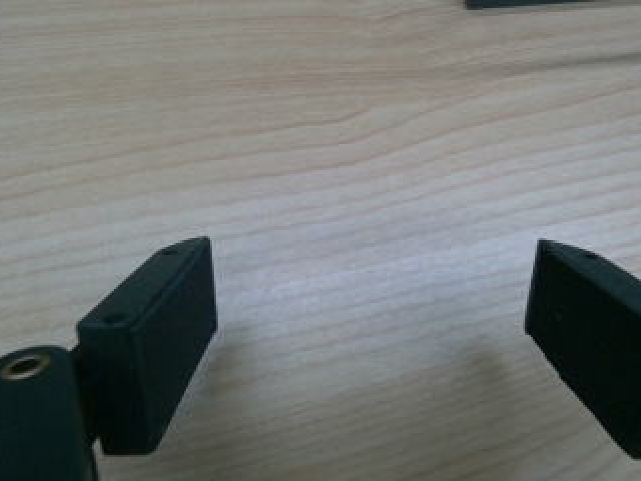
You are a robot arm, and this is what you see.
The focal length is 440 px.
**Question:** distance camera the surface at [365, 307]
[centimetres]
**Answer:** 12.0 centimetres

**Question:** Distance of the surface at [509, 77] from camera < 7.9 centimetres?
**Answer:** No

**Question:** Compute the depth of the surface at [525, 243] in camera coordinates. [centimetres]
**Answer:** 13.0 centimetres

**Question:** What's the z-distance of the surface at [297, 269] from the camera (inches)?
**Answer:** 4.9 inches

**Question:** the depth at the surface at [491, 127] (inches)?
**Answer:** 5.9 inches

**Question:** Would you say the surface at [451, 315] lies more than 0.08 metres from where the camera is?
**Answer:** Yes

